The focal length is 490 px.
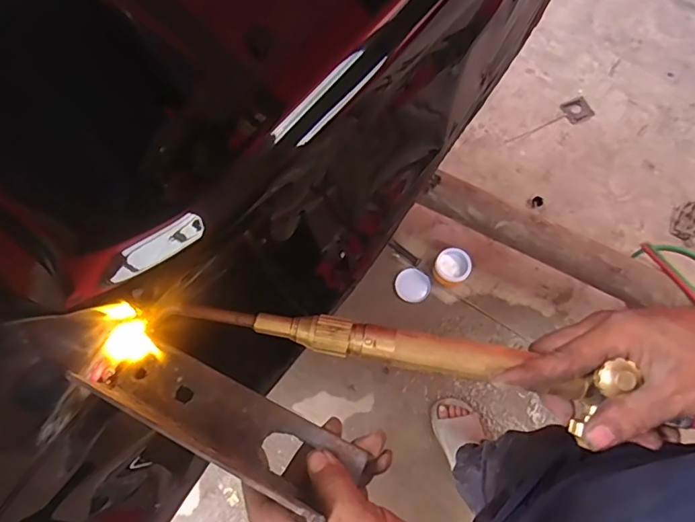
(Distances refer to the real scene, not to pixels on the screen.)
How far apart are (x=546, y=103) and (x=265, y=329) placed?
1723 millimetres

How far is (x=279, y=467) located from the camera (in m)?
1.26

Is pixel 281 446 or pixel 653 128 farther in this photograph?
pixel 653 128

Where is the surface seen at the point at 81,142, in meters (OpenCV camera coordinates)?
(-0.340, -0.151, 0.630)

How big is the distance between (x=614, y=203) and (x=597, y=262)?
436 millimetres

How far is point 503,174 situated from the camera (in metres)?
1.67

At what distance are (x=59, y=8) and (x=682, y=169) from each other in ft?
5.99

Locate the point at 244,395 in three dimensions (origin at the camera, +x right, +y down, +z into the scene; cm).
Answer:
(-7.3, 9.6, 35.1)

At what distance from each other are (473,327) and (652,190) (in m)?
0.80

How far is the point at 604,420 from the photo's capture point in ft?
0.96

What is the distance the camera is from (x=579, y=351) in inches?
12.01

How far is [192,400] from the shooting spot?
349 millimetres

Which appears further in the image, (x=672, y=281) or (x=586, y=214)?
(x=586, y=214)

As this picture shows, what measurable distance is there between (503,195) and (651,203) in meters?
0.50

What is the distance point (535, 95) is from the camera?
1768 millimetres

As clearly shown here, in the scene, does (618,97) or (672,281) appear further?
(618,97)

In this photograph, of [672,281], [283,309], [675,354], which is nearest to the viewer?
[675,354]

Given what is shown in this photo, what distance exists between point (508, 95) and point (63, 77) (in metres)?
1.50

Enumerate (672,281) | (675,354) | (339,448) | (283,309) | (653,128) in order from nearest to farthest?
1. (675,354)
2. (339,448)
3. (283,309)
4. (672,281)
5. (653,128)

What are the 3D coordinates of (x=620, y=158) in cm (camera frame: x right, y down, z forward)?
(93.3, -35.0, 168.3)

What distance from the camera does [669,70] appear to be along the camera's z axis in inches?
70.76

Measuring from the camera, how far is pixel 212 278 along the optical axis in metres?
0.41

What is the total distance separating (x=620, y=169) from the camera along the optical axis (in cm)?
166.4
